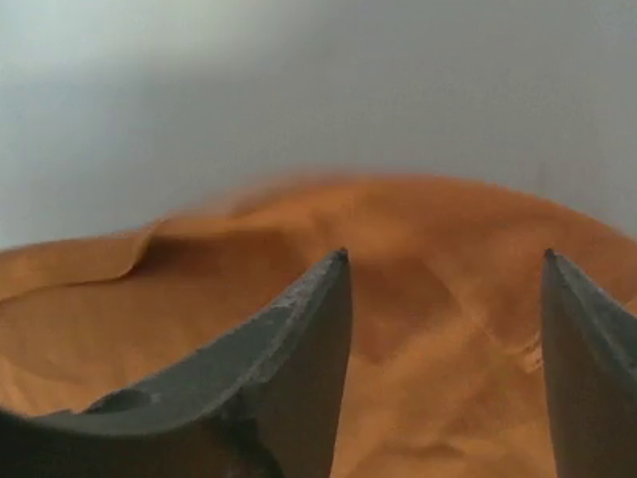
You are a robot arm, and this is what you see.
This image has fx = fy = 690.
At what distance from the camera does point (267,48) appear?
roughly 34.6 cm
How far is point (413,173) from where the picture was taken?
roughly 30.8 cm
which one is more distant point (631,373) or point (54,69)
point (54,69)
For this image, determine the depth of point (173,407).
roughly 7.5 cm
